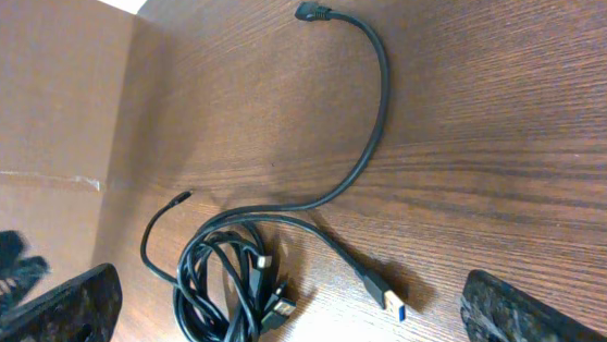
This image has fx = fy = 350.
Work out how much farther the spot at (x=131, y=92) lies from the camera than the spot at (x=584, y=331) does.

675 mm

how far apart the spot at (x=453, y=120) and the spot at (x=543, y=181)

54 mm

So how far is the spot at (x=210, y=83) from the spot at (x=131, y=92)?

393 mm

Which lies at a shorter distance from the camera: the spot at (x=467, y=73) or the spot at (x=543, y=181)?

the spot at (x=543, y=181)

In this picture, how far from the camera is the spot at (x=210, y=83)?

442 mm

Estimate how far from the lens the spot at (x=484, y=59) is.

186 mm

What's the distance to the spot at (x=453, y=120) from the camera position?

195 mm

